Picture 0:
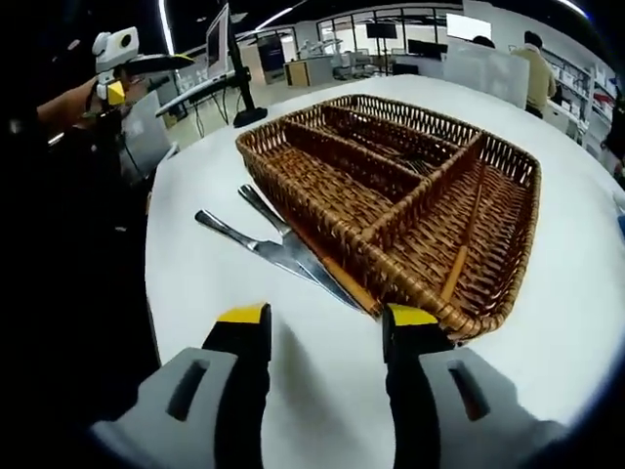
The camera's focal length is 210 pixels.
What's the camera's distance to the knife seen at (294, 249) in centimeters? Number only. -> 18.2
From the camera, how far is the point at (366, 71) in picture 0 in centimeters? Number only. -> 432.2
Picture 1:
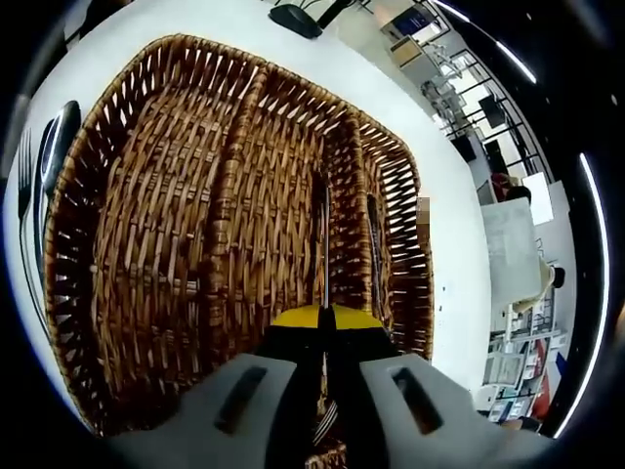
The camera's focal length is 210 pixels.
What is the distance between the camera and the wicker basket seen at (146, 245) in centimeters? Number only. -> 8.3
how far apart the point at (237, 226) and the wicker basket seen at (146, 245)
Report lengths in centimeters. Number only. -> 5.9
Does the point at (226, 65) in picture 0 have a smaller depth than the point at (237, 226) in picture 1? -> Nope.
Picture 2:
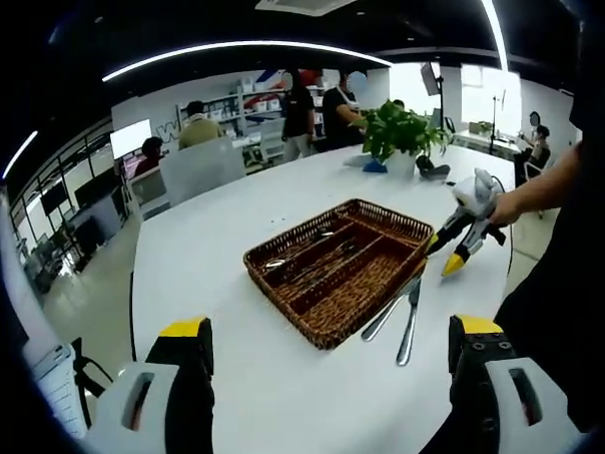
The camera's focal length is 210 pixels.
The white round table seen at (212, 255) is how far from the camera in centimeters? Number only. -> 51.2
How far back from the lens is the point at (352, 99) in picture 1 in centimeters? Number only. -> 25.8
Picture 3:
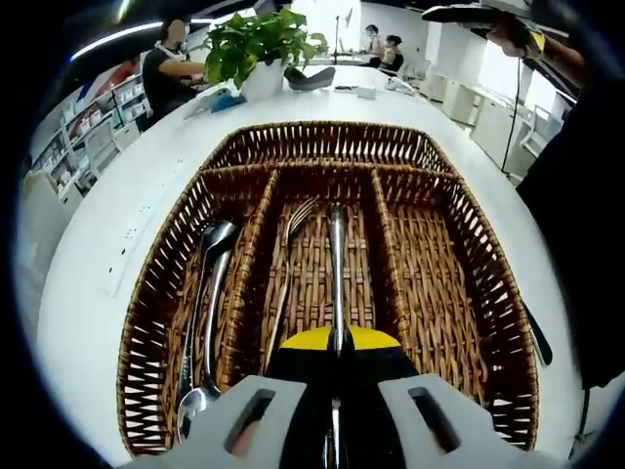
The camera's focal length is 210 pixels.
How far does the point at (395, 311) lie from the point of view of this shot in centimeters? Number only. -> 9.7
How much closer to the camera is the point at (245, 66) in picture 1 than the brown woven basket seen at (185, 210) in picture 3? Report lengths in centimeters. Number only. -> 4.0
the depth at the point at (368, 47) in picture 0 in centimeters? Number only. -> 427.1
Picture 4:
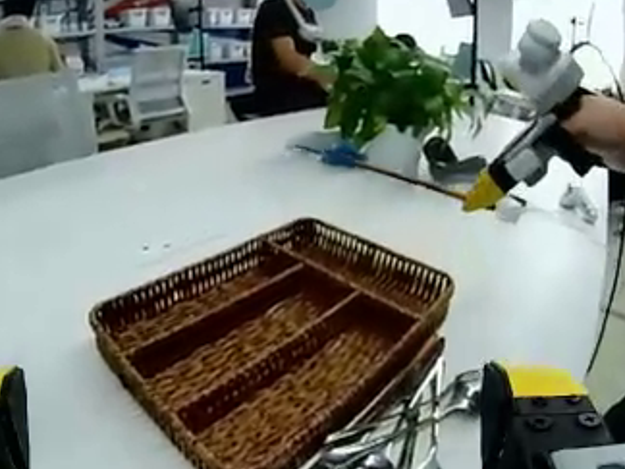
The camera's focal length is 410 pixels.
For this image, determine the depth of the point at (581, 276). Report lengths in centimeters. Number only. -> 57.5
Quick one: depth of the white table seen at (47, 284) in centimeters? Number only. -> 46.8
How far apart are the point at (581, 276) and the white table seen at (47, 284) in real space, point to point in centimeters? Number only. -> 82.4
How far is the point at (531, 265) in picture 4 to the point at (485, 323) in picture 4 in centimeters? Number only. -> 20.4
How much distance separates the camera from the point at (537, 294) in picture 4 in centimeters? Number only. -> 53.4
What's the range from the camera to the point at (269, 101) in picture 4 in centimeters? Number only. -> 168.4
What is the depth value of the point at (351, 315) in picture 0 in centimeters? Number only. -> 13.5
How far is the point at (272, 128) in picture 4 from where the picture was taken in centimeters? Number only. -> 134.3
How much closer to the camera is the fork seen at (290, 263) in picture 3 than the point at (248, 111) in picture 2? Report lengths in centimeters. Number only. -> 474.8
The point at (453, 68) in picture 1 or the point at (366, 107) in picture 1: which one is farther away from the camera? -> point at (453, 68) in picture 1
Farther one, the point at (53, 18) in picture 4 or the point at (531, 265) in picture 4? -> point at (53, 18) in picture 4
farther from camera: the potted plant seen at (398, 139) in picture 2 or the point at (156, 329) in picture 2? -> potted plant seen at (398, 139) in picture 2
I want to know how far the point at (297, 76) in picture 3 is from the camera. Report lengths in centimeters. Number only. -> 50.4
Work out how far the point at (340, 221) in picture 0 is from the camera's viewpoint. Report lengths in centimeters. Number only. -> 13.0
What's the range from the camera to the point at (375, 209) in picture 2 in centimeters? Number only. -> 53.2
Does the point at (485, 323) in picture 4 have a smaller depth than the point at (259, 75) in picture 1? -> Nope.
